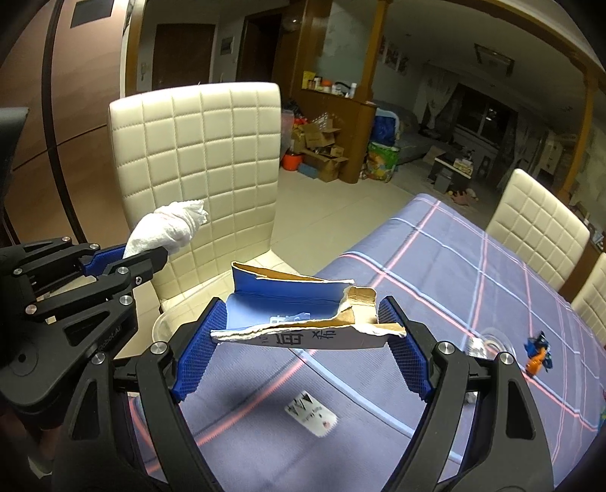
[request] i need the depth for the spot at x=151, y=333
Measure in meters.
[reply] 0.86 meters
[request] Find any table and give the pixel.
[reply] x=454, y=272
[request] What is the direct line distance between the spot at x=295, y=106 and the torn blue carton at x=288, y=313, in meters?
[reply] 2.59 meters
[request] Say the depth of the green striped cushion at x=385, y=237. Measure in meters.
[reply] Not in frame
